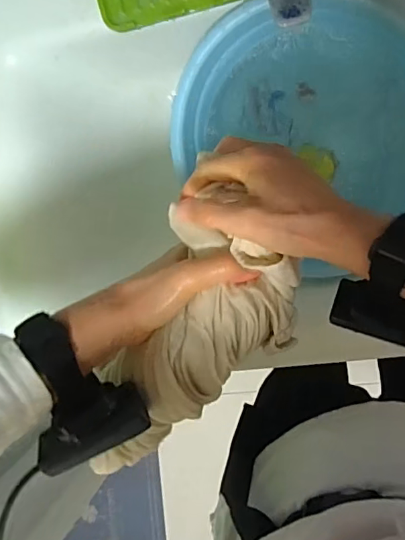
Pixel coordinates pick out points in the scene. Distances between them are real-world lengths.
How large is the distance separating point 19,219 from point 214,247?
304 millimetres

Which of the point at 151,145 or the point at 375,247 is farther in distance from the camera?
the point at 151,145

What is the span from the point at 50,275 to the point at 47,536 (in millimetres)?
374

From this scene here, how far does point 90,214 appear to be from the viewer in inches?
23.54

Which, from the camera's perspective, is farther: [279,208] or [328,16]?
[328,16]

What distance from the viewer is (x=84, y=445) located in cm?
34.4

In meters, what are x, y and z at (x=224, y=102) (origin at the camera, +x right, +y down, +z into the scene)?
(0.025, -0.192, 0.546)

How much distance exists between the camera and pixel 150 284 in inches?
13.48

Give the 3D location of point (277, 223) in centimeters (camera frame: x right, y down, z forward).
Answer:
(4.7, -2.9, 30.0)

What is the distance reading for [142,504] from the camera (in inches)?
59.41

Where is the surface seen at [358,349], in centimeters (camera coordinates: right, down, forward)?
(15.8, 7.9, 49.3)

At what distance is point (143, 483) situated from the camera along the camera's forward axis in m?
1.50

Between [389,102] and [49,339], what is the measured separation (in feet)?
1.30

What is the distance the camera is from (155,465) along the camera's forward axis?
58.79 inches

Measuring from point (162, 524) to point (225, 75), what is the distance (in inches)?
52.90

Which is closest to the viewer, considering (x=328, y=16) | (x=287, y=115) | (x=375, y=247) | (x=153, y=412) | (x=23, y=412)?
(x=375, y=247)

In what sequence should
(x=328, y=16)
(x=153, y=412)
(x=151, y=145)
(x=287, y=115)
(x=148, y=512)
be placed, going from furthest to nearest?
(x=148, y=512) > (x=151, y=145) > (x=287, y=115) > (x=328, y=16) > (x=153, y=412)

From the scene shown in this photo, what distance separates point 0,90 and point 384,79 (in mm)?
410

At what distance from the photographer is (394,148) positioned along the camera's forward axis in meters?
0.50

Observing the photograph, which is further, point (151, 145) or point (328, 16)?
point (151, 145)

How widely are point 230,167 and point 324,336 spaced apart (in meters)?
0.24

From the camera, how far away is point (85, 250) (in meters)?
0.60

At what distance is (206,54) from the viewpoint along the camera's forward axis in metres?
0.48
